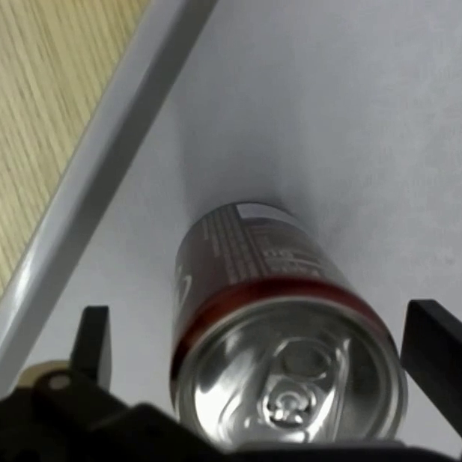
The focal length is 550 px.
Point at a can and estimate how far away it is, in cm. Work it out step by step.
Position in the image: (287, 377)
Endpoints: (174, 330), (377, 315)
Apparent size = sqrt((377 - 174)**2 + (330 - 315)**2) = 204 px
Actual size ~ 4.7 cm
Distance from the camera = focal length * actual size / apparent size = 550 * 4.7 / 204 = 12.7 cm
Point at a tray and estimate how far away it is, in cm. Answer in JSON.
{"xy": [421, 122], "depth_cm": 20.7}
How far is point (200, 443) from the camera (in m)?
0.086
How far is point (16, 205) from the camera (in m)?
0.228
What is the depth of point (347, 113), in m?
0.207
